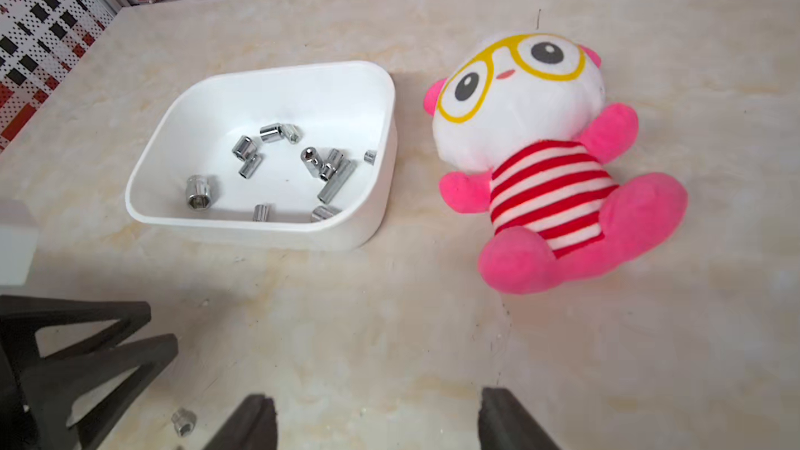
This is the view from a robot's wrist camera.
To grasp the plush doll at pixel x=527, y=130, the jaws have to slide right.
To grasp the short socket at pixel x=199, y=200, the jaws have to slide left.
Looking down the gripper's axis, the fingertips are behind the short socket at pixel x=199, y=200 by 0.283 meters.
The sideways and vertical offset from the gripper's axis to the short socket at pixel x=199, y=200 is 0.178 meters left and 0.077 meters down.
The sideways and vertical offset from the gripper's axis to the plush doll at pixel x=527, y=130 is 0.100 meters right and 0.021 meters up.
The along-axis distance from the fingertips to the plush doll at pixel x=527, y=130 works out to 0.178 meters.
